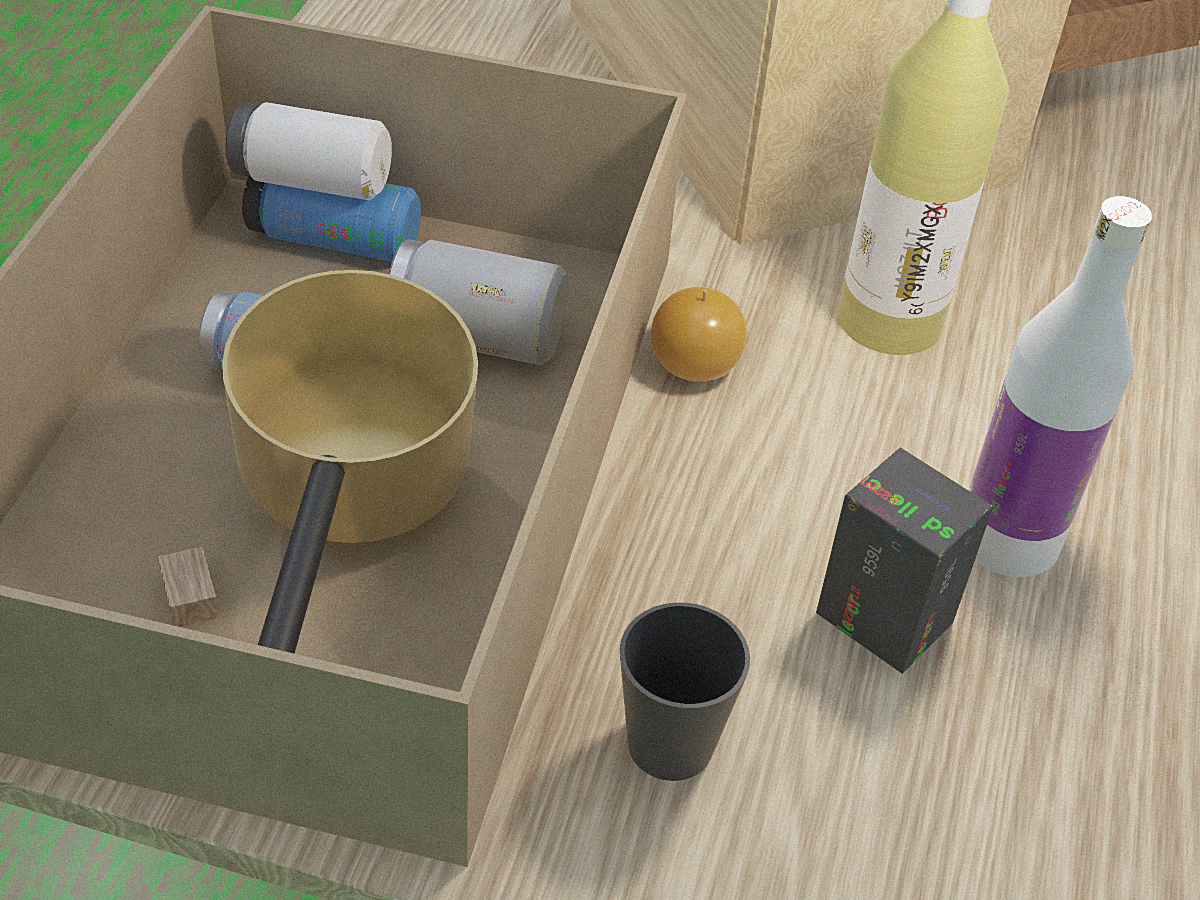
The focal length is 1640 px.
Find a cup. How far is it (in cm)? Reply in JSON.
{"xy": [683, 672], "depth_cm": 105.9}
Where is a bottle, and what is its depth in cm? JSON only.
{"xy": [1059, 402], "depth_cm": 106.1}
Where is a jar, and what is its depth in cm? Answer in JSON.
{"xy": [492, 295], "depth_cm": 125.2}
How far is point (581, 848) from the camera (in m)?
1.01
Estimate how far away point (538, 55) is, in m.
1.62
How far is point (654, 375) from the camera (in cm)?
130.9
